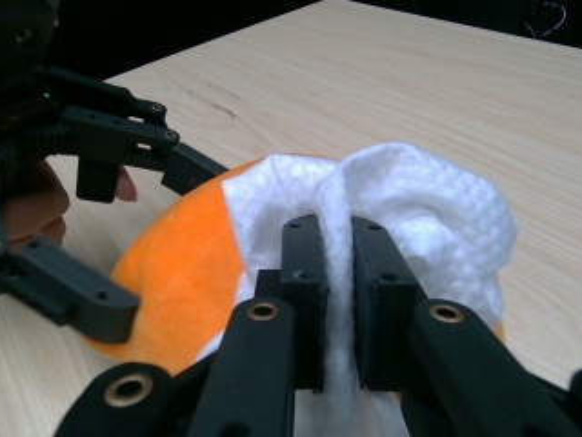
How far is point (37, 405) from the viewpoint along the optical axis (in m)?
0.190

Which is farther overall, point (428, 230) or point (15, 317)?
point (15, 317)

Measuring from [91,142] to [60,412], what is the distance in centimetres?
12.8

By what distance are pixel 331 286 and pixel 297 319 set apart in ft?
0.051

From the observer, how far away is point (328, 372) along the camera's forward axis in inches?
3.17

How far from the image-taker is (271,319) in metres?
0.065

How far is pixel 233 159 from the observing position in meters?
0.327

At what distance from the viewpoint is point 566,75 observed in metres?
0.384

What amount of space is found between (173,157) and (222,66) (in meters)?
0.324

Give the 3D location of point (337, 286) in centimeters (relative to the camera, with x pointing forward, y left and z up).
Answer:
(8.6, -1.0, -1.5)

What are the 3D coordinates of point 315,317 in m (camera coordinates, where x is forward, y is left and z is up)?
(0.073, -0.005, -0.018)

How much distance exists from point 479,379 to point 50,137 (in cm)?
18.3

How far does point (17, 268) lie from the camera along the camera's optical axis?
121 millimetres

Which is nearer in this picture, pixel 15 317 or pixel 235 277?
pixel 235 277

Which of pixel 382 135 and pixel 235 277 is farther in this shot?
pixel 382 135

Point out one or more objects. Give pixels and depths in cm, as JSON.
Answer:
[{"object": "crumpled white wipe", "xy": [424, 210], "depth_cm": 10.5}]

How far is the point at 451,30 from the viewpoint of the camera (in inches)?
19.59

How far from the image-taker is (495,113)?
1.129 ft
